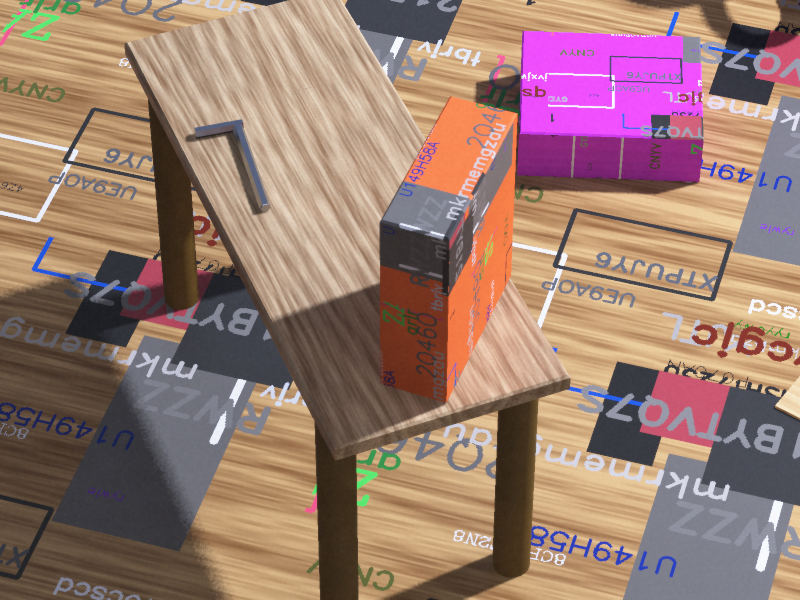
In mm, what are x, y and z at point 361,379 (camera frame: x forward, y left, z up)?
(1038, 14, -29)

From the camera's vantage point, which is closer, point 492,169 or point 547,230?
point 492,169

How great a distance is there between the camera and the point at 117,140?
1316 millimetres

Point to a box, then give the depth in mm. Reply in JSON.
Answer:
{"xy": [447, 248], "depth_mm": 974}

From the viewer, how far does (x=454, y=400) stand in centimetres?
103.1

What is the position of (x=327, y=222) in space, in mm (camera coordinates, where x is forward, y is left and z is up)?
(1094, 27, 29)

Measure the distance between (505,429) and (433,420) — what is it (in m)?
0.06

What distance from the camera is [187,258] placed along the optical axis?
1.22 meters

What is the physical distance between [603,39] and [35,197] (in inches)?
10.57

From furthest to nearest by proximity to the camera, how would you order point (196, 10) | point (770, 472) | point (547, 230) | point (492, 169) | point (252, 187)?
point (196, 10)
point (547, 230)
point (770, 472)
point (252, 187)
point (492, 169)

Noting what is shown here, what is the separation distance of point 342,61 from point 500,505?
7.51 inches

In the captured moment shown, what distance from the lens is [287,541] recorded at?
1.15 metres

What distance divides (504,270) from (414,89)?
0.29m

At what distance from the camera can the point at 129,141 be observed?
1.32m

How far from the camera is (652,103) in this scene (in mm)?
1294

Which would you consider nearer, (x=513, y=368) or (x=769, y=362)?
(x=513, y=368)

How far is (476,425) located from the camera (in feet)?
3.92

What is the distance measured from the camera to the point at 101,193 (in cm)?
129.2
